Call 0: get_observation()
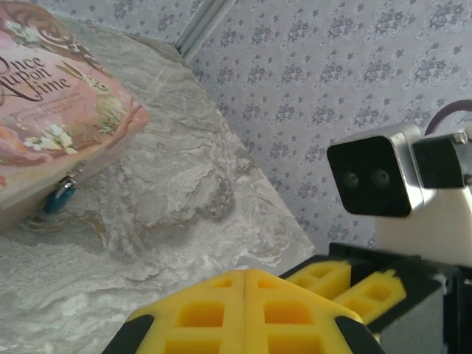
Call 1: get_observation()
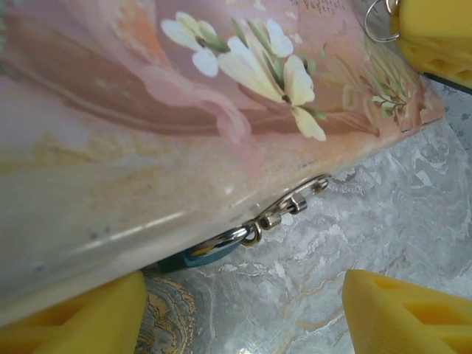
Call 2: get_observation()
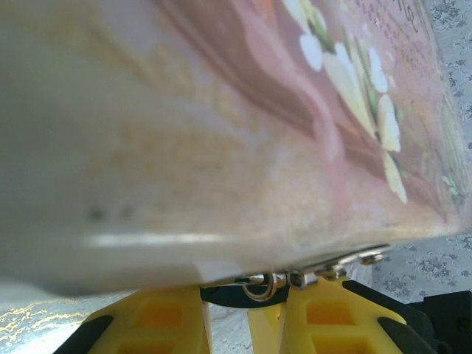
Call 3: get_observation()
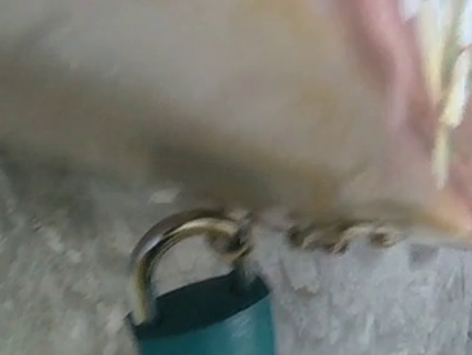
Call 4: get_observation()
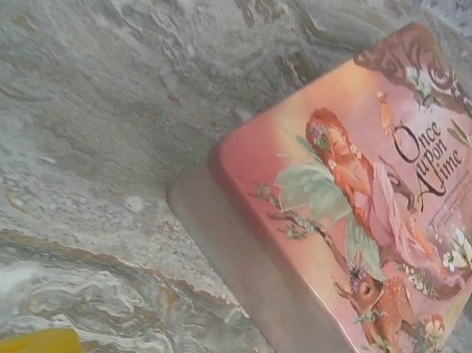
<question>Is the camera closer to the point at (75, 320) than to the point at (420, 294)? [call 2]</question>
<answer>Yes.</answer>
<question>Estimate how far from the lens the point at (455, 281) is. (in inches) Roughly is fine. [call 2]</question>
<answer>21</answer>
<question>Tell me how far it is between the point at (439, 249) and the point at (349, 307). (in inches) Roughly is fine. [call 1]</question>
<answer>10</answer>
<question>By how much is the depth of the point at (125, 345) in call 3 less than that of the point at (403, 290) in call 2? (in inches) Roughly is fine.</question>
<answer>17</answer>
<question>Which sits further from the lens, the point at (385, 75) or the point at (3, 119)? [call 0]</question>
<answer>point at (385, 75)</answer>
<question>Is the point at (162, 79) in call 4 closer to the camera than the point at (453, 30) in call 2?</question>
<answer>Yes.</answer>
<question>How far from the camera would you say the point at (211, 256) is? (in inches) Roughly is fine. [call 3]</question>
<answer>7</answer>
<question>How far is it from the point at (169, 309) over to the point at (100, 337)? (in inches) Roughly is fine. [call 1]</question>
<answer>2</answer>
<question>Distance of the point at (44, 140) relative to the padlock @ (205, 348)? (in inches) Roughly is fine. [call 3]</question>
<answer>2</answer>
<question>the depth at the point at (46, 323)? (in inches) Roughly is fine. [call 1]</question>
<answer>3</answer>
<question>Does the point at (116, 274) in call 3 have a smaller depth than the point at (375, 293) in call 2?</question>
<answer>No.</answer>
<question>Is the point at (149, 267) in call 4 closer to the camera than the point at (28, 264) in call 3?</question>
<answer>No.</answer>
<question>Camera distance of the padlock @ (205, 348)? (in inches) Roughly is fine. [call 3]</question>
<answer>4</answer>
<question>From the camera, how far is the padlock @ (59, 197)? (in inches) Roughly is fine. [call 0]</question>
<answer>10</answer>
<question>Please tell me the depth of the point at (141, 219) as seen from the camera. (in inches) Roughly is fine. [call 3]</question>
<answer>6</answer>
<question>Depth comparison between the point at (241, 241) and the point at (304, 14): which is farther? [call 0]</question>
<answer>point at (304, 14)</answer>
